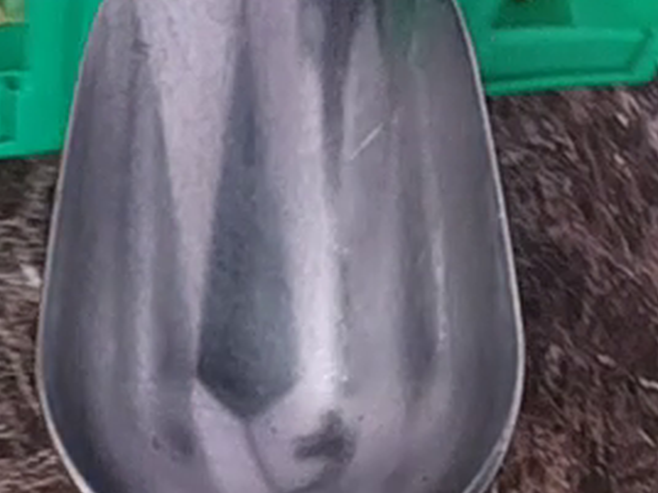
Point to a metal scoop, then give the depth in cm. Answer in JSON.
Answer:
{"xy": [283, 320], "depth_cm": 9.7}

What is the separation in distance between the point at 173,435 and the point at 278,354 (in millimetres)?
15

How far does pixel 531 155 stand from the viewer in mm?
385

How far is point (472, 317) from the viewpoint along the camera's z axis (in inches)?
3.99

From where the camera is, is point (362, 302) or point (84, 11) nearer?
point (362, 302)

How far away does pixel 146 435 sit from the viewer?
0.304 feet

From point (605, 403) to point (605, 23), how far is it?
7.78 inches

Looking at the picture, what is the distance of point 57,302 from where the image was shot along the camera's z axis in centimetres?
9.8

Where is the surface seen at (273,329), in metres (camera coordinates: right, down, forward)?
(-0.006, 0.010, 0.096)

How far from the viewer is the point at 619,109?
1.353 feet

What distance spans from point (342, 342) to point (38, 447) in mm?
229

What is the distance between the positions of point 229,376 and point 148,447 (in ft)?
0.04

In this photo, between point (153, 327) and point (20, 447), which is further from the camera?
point (20, 447)

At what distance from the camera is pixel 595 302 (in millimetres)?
412

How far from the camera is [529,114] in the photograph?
15.10 inches

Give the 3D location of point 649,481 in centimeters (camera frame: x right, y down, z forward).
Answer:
(18.3, 13.5, 44.5)

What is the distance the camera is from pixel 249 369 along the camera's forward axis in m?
0.10

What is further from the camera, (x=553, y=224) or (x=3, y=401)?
(x=553, y=224)
